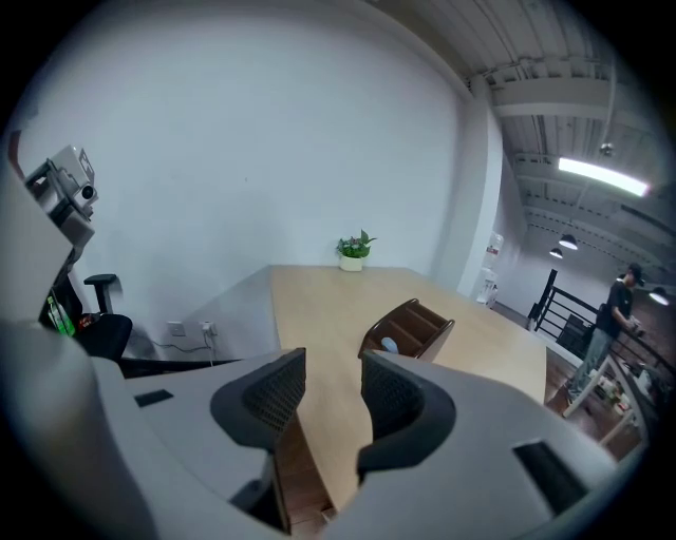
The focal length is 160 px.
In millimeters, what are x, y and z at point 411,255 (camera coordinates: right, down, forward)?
(569, -113, 1156)

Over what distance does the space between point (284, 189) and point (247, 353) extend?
3.232ft

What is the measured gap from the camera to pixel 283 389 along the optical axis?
73 mm

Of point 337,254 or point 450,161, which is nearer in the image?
point 337,254

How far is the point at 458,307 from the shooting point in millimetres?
617

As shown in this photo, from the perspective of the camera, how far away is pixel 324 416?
0.185 meters

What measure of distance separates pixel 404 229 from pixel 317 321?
909mm

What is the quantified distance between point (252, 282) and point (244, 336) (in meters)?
0.363

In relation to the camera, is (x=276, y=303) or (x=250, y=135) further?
(x=250, y=135)

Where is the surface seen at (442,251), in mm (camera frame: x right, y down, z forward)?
(943, -170, 1283)

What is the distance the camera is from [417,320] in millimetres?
286

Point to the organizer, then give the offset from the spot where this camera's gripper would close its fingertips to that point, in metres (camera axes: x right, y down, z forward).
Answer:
[416,322], offset (0.161, 0.047, 0.176)

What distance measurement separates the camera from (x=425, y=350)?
22.3 cm

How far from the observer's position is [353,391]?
0.231 m

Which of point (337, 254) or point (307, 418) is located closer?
point (307, 418)

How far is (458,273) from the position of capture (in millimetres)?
1176

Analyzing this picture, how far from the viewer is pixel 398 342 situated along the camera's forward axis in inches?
9.98

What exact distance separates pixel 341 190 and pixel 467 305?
86.4 cm
